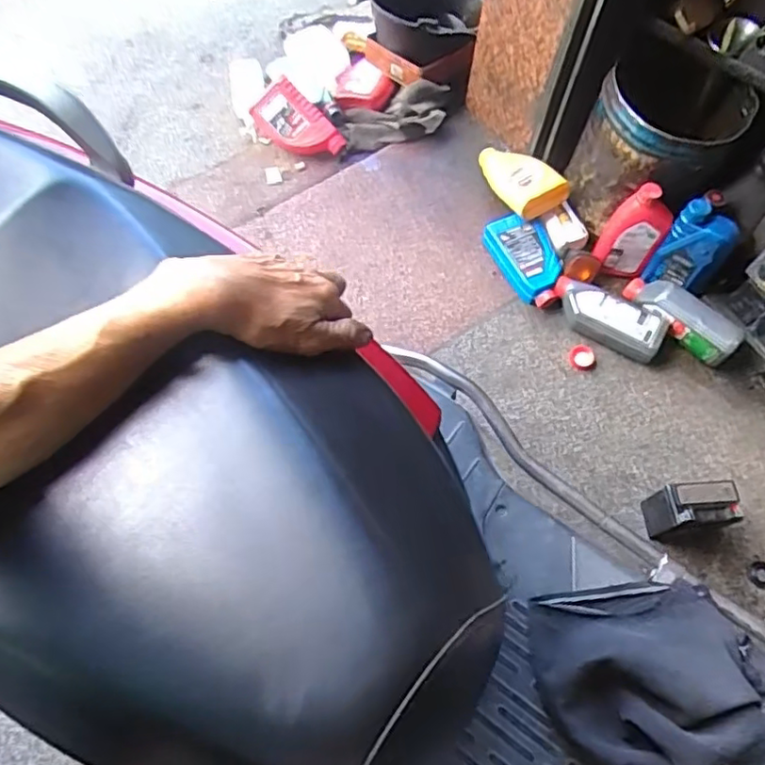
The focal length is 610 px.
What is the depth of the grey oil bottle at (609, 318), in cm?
127.1
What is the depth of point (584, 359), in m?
1.258
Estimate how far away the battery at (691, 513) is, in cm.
107.7
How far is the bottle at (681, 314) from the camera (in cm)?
126.0
